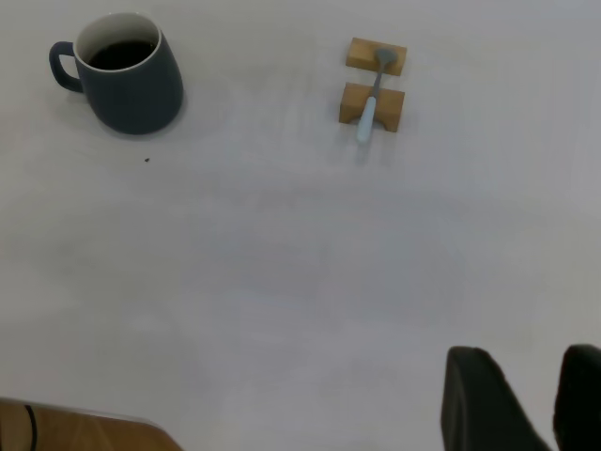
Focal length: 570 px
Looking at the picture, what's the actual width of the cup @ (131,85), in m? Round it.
0.09 meters

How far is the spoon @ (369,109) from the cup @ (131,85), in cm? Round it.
22 centimeters

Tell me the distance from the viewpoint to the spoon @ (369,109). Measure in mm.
549 millimeters

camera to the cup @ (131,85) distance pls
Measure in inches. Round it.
21 inches

